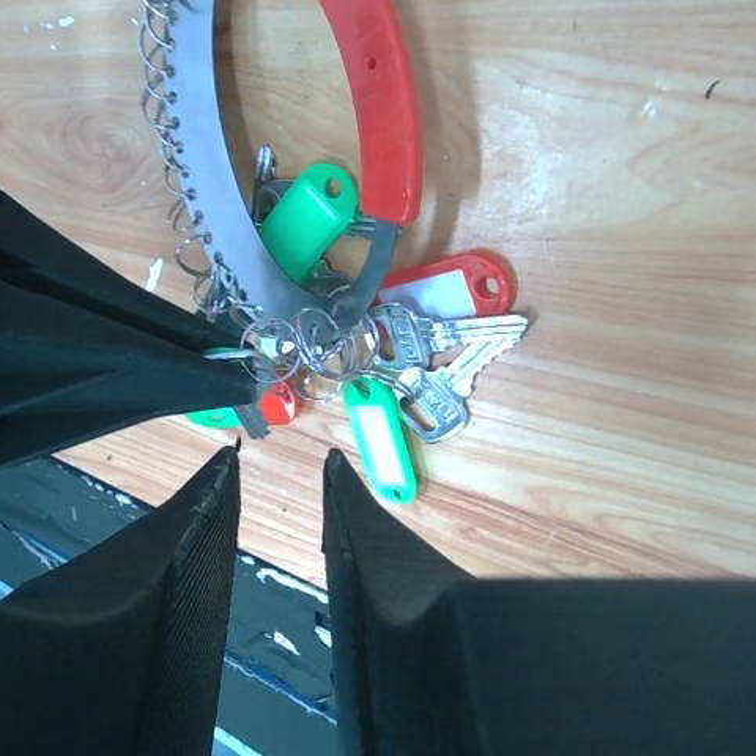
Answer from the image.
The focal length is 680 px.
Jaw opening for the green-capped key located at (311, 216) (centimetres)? 2.2 centimetres
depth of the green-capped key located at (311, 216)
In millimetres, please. 211 millimetres
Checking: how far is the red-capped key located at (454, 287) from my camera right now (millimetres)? 199 millimetres
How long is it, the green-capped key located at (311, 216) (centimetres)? 3.6 centimetres
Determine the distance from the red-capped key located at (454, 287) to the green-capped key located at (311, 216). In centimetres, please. 4.9 centimetres
